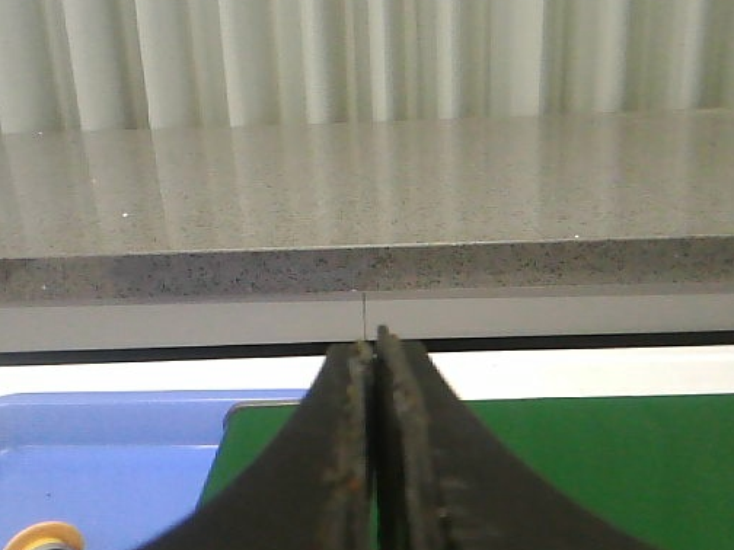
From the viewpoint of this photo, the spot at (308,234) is 0.589 m away.
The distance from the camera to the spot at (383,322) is 0.580 m.
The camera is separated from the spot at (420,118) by 1.086 m.
